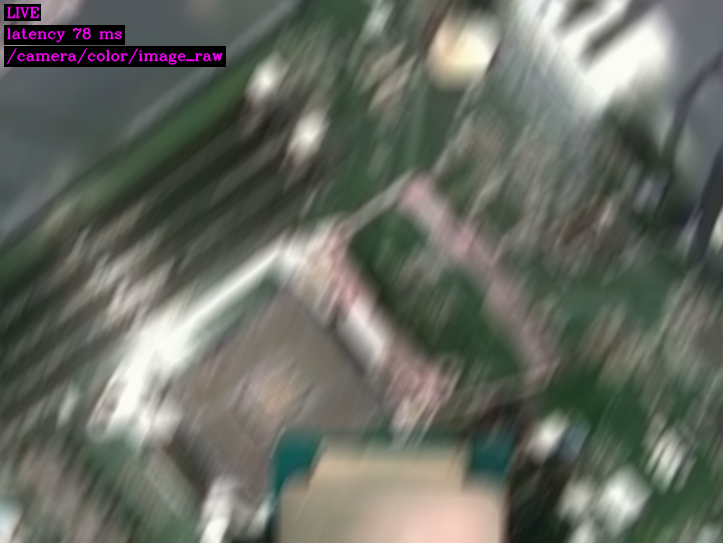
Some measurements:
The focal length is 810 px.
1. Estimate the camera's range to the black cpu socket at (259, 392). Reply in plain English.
Along the camera's viewing axis, the black cpu socket at (259, 392) is 25.8 cm out.
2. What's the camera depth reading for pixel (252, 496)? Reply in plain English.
The distance from the camera to pixel (252, 496) comes out to 26.0 cm.
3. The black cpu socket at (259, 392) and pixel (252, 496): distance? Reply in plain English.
The black cpu socket at (259, 392) and pixel (252, 496) sit about 3.4 cm from each other.
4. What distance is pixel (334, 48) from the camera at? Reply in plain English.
The distance from the camera to pixel (334, 48) comes out to 25.5 cm.
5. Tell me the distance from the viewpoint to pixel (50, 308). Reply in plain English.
Measured from the camera, pixel (50, 308) is 25.8 cm away.
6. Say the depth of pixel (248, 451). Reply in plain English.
The range from the camera to pixel (248, 451) is 25.9 cm.
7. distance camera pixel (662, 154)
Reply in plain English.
Pixel (662, 154) is at a depth of 26.5 cm.
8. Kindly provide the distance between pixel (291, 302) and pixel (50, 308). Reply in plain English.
The direct distance between pixel (291, 302) and pixel (50, 308) works out to 7.8 cm.
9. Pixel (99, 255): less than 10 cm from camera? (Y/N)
N.
